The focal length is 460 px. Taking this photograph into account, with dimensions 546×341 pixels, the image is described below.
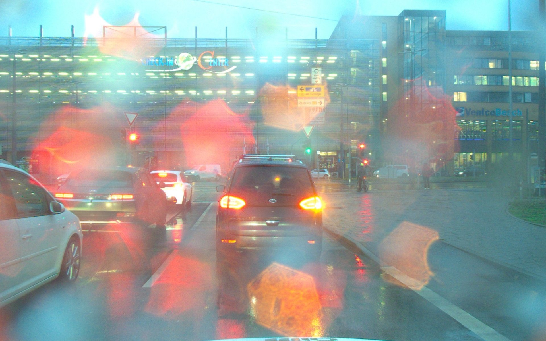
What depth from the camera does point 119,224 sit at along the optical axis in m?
9.34

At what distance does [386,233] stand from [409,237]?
2.16ft

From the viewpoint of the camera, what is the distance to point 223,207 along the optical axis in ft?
23.5

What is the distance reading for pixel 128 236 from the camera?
30.8 feet

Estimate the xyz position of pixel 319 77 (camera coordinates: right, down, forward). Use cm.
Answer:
(247, -503, 2681)

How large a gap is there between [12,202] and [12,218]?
149mm

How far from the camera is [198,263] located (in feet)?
22.6

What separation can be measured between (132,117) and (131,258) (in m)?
17.2

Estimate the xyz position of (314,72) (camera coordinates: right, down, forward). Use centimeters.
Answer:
(213, -528, 2682)

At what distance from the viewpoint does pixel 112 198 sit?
932cm

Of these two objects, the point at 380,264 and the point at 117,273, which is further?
the point at 117,273

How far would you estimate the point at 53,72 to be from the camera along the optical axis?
79.5 metres

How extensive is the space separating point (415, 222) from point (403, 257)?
4.41 m

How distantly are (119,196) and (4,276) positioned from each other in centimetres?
516

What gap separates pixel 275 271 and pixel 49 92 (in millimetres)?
83877

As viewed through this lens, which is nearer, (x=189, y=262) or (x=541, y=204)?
(x=189, y=262)

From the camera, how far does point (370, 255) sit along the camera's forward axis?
8.64m

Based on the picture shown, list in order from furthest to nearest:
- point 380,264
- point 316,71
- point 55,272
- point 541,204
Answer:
1. point 316,71
2. point 541,204
3. point 380,264
4. point 55,272

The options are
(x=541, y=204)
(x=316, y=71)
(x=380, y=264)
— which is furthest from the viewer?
(x=316, y=71)

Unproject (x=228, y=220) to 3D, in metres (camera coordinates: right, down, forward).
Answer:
(-0.75, 0.77, 7.07)

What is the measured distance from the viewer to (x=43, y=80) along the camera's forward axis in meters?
79.4

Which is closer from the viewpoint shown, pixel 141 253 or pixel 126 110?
pixel 141 253

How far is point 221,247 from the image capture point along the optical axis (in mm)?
7047
